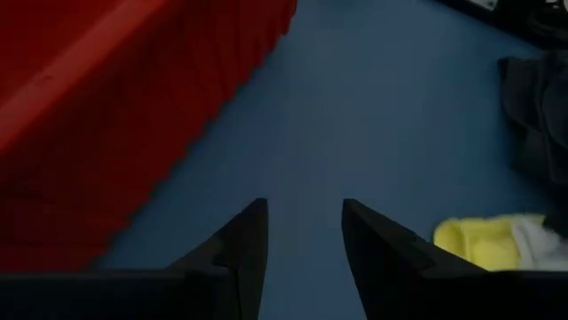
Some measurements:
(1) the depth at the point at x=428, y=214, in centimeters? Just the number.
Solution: 37.1
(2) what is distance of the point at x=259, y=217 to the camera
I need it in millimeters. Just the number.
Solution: 87
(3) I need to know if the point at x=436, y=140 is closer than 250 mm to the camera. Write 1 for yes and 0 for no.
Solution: 0
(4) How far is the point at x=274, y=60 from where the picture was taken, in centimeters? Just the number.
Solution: 43.1
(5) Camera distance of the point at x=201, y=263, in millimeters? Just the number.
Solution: 60
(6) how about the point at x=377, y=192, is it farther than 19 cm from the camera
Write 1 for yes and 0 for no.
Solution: 1
